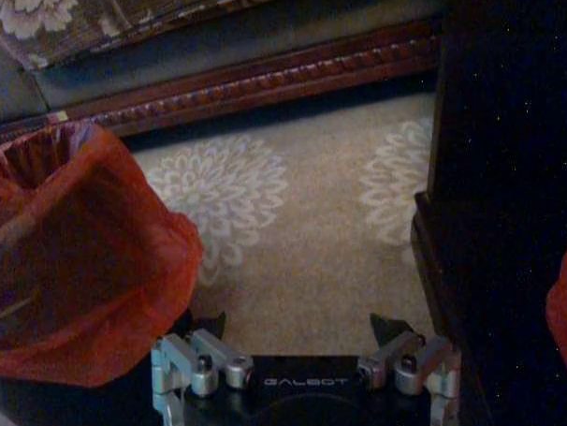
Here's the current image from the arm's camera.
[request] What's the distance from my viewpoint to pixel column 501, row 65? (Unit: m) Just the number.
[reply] 0.375
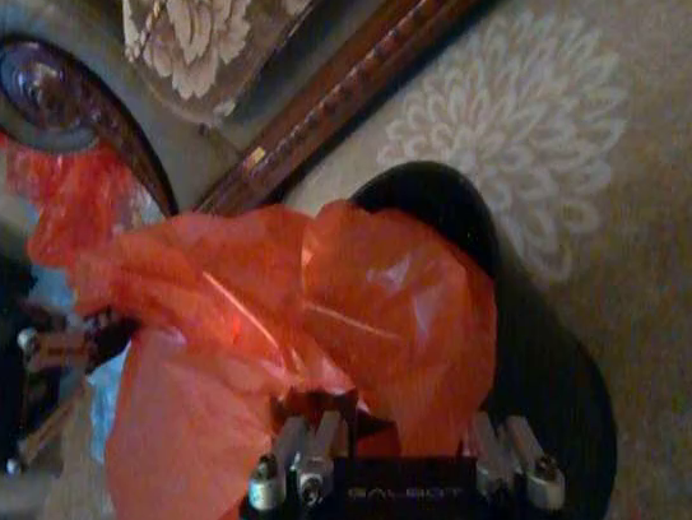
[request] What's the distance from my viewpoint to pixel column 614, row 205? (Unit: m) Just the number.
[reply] 0.471
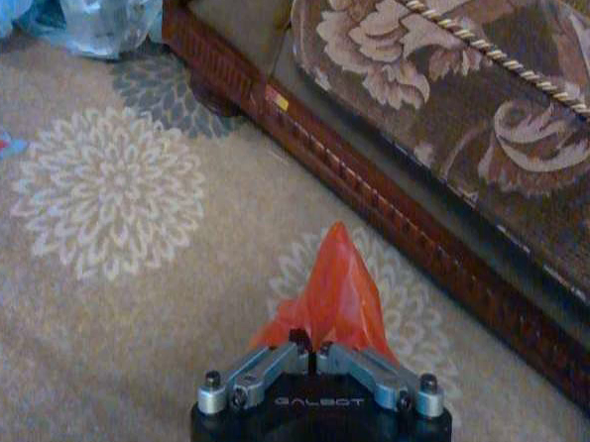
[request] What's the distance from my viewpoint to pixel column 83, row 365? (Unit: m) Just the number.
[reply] 0.466
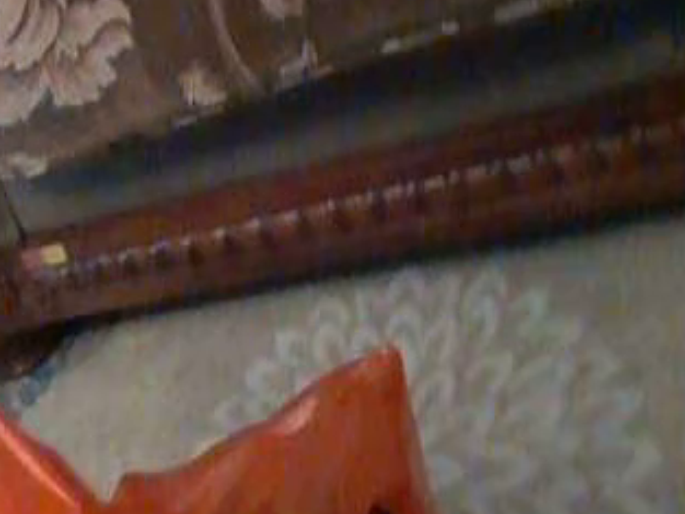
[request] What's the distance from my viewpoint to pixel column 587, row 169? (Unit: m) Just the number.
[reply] 0.661
